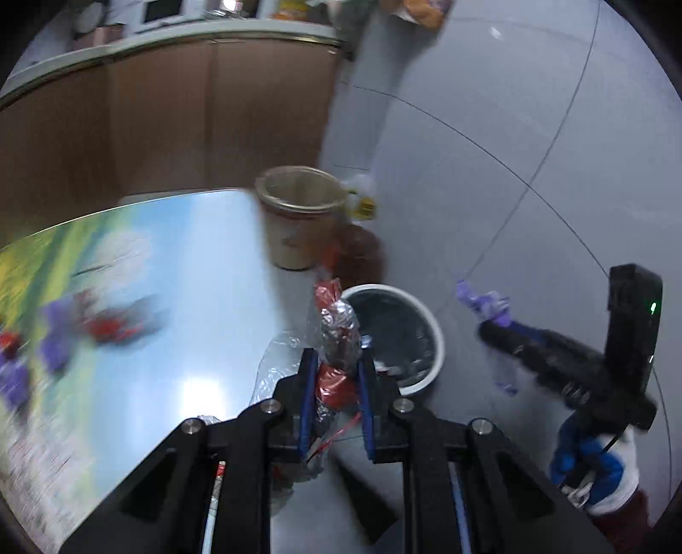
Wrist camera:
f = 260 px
What is the depth value of the spot at (172, 236)? Give it in millimeters. Tell me briefly. 268 millimetres.
What is the depth value of the spot at (527, 425)? Give it in millimeters. Tell me briefly. 304 millimetres.
What is the depth value of the spot at (447, 407)? Give it in millimeters. Tell me briefly. 509 millimetres.
